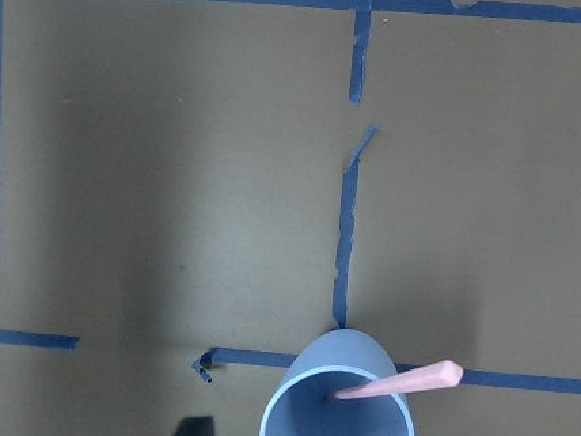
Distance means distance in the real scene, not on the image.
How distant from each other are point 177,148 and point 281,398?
0.580 ft

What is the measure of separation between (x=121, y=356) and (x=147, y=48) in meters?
0.210

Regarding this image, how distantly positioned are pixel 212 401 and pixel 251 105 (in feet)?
0.671

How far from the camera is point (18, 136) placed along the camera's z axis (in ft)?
1.442

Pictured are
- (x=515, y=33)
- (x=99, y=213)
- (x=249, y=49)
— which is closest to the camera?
(x=515, y=33)

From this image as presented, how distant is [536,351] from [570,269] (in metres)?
0.059

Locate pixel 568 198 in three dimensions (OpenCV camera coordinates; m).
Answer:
(0.178, -0.012, 0.388)

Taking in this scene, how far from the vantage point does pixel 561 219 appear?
39.1 cm

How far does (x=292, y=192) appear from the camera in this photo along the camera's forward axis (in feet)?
1.364

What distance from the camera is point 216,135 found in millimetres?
418

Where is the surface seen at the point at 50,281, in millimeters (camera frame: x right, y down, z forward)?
(-163, 43, 451)

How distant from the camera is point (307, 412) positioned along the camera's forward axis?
39.2 cm

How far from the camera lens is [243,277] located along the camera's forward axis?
1.408 ft

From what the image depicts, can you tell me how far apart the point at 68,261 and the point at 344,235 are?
0.189 meters

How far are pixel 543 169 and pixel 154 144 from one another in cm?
25.5

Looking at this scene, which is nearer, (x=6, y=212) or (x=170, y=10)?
(x=170, y=10)

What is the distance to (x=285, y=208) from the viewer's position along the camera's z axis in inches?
16.46

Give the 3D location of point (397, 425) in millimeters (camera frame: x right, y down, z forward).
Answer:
(60, 117, 352)

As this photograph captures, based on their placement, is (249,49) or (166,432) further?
(166,432)

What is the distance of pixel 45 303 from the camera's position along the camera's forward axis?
0.454 m

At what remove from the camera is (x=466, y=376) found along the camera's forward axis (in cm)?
41.4

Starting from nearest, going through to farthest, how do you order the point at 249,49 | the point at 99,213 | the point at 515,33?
1. the point at 515,33
2. the point at 249,49
3. the point at 99,213
